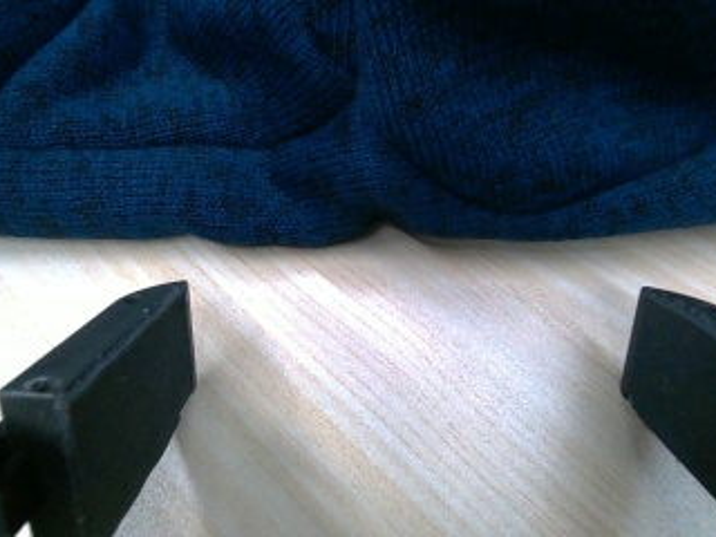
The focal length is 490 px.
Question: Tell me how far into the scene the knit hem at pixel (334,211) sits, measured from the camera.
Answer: 0.112 meters

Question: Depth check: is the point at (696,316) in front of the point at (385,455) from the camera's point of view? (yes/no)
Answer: Yes

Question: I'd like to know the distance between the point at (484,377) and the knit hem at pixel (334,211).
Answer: 0.049 meters

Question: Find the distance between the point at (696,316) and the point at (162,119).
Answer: 0.110 meters

